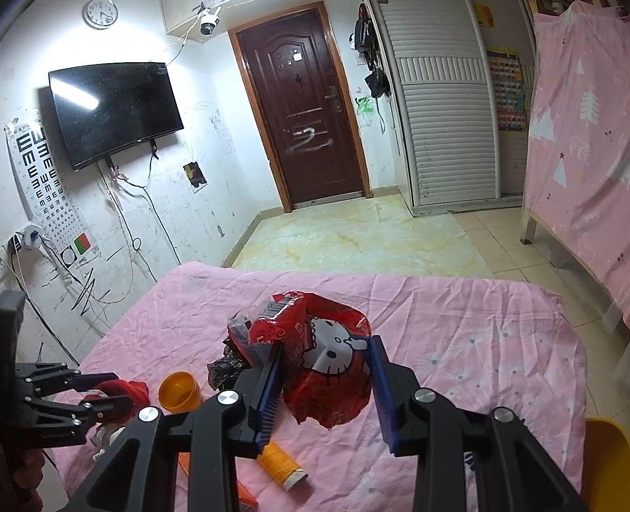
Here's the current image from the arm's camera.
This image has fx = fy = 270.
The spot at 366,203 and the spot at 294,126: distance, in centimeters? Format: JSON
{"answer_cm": 100.5}
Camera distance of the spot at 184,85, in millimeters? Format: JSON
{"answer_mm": 1615}
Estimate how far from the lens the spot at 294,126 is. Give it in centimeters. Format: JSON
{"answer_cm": 233.7}
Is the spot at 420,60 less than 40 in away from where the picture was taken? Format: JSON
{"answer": false}
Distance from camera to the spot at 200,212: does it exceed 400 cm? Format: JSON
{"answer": false}
